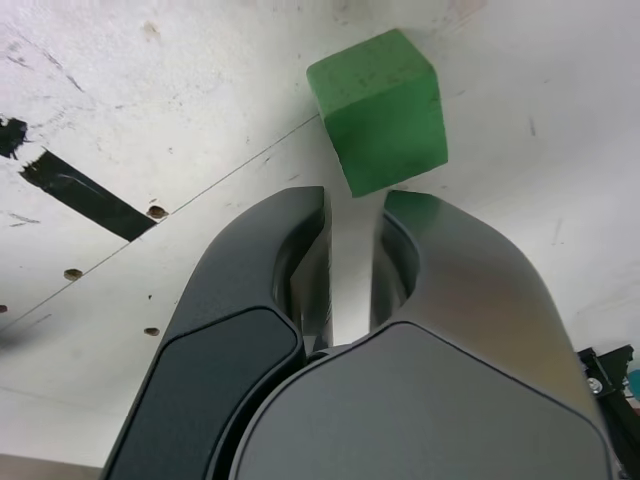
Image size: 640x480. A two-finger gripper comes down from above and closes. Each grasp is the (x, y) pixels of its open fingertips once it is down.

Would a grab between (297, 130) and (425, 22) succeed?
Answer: Yes

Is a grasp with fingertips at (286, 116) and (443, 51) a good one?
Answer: Yes

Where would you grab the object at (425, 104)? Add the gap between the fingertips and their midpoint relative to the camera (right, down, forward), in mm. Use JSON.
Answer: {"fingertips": [[294, 132], [441, 68]], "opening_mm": 58, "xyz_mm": [18, -51, 143]}

